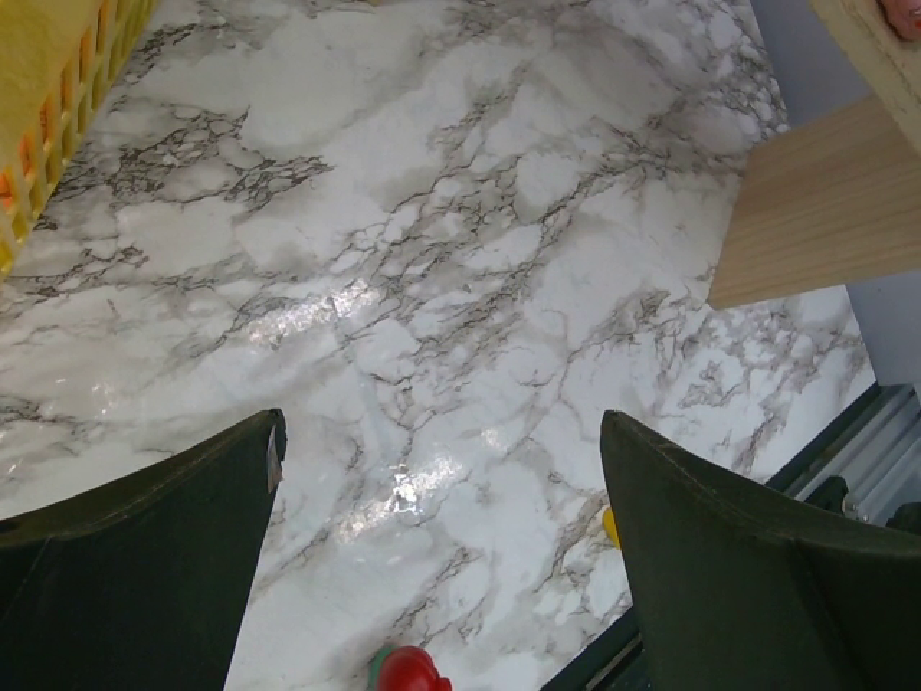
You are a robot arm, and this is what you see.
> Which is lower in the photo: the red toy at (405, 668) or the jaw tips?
the red toy at (405, 668)
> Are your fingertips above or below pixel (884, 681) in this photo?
above
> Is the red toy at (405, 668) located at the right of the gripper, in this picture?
no
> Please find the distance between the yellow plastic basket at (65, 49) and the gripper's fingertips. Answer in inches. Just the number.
7.1
